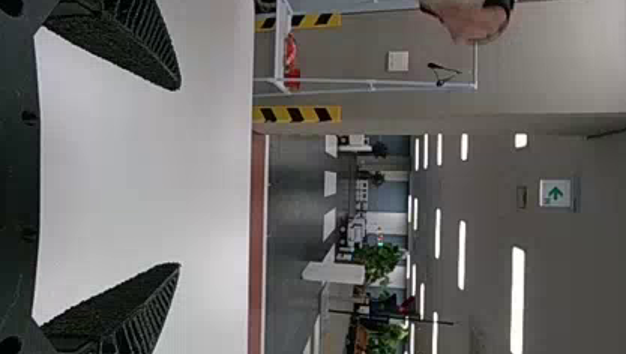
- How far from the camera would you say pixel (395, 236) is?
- around 1153.6 cm
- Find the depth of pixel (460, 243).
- around 630.5 cm
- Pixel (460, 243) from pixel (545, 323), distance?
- around 326.2 cm
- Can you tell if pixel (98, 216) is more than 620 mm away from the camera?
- no
